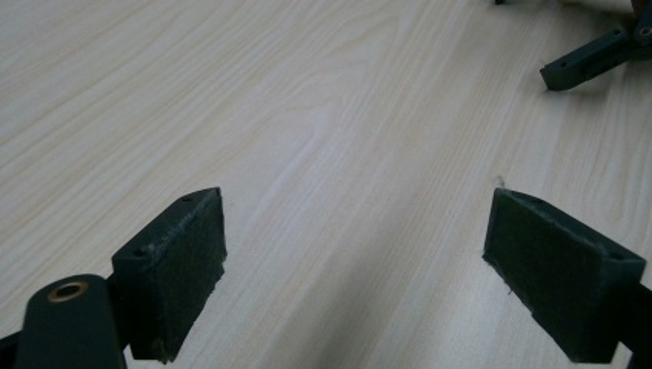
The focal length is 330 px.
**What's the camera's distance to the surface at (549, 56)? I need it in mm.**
235 mm

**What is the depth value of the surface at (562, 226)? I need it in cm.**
7.1 cm

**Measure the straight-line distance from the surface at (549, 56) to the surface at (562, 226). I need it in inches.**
8.7 in

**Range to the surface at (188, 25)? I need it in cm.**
24.1 cm

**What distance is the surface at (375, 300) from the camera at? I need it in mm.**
149 mm

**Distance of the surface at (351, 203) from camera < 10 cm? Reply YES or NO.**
NO

